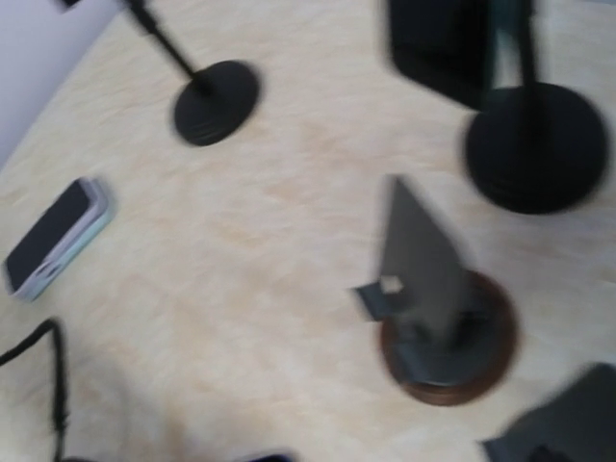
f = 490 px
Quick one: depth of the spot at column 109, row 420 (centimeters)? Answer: Estimated at 39.3 cm.
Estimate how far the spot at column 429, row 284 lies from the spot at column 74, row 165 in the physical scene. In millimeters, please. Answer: The distance is about 530 mm.
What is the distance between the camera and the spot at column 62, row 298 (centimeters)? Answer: Somewhere near 49.1 cm.
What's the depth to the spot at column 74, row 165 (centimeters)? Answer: 60.1 cm, roughly.
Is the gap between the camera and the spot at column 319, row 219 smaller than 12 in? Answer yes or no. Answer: No
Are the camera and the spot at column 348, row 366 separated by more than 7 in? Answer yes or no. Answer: Yes
